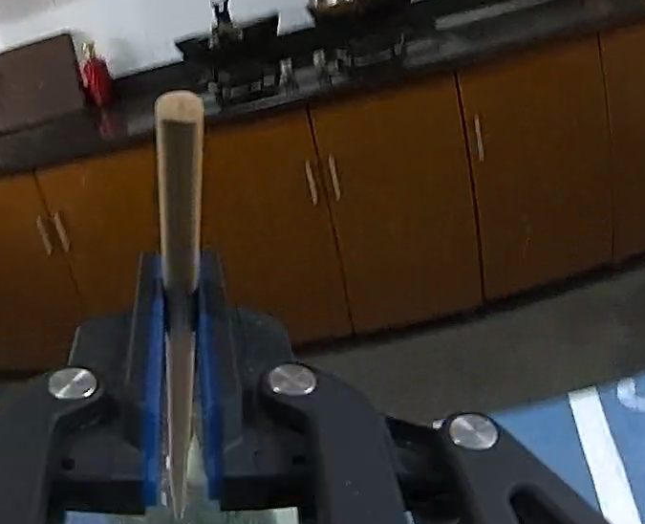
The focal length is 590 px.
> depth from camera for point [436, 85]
1.37 meters
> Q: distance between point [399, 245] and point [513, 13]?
0.79 meters
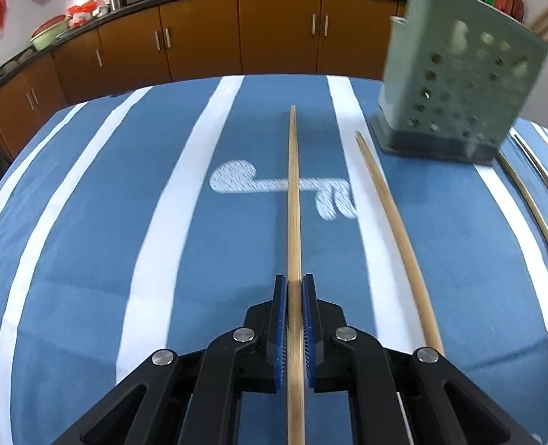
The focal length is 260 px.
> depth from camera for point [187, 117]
0.24 meters
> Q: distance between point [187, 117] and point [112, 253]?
0.16 meters
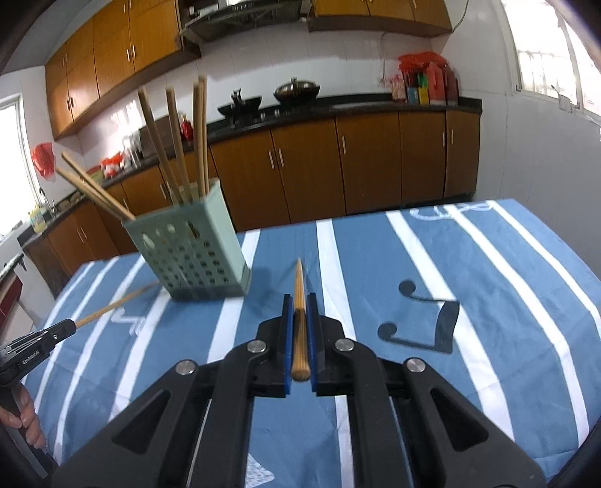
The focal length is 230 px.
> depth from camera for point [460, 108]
1.11 meters
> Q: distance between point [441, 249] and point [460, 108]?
1.57 meters
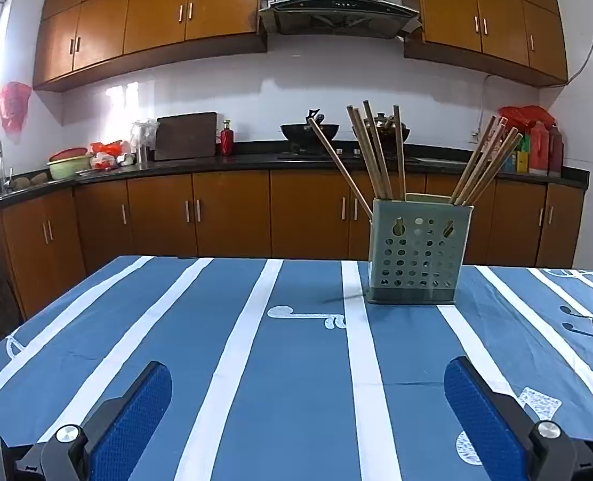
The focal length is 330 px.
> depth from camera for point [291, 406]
0.25 meters
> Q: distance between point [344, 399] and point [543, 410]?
0.19 meters
